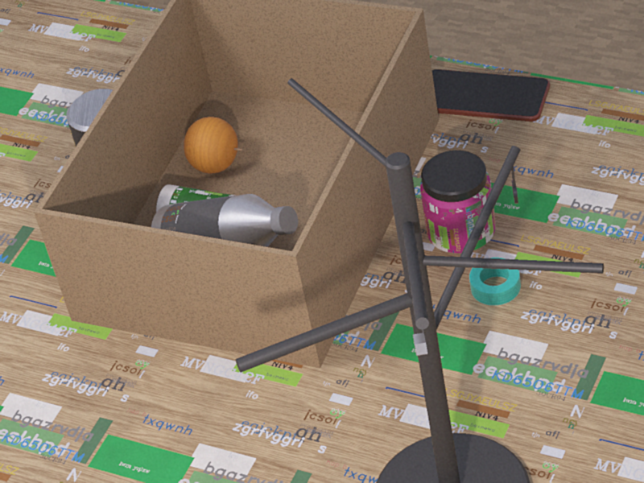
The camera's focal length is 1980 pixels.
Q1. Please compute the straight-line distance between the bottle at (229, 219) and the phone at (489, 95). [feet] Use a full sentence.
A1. The distance separating the bottle at (229, 219) and the phone at (489, 95) is roughly 1.4 feet.

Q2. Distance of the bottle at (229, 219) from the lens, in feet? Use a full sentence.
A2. Relative to the camera, the bottle at (229, 219) sits at a depth of 6.9 feet.

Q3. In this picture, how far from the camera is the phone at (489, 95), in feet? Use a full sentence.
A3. The distance from the camera to the phone at (489, 95) is 7.8 feet.

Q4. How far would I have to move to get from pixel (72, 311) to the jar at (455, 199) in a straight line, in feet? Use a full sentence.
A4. The Euclidean distance from pixel (72, 311) to the jar at (455, 199) measures 1.5 feet.

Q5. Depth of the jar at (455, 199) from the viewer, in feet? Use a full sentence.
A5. From the viewpoint of this photo, the jar at (455, 199) is 7.0 feet away.

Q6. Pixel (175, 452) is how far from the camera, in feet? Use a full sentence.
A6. The camera sees pixel (175, 452) at a depth of 6.7 feet.

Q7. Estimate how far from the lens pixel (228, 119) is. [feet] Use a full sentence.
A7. Pixel (228, 119) sits 7.9 feet from the camera.

